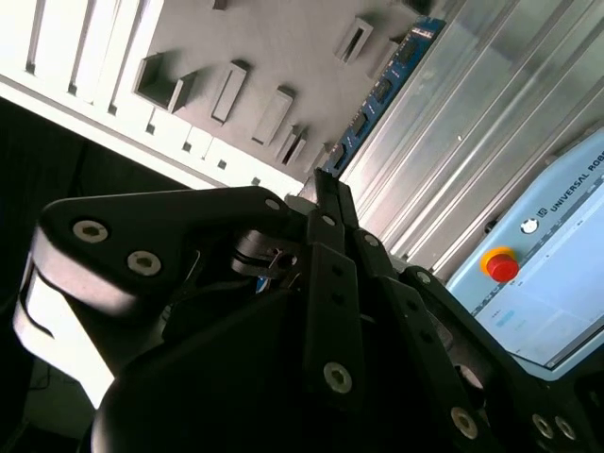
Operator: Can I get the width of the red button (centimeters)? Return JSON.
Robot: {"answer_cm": 2.8}
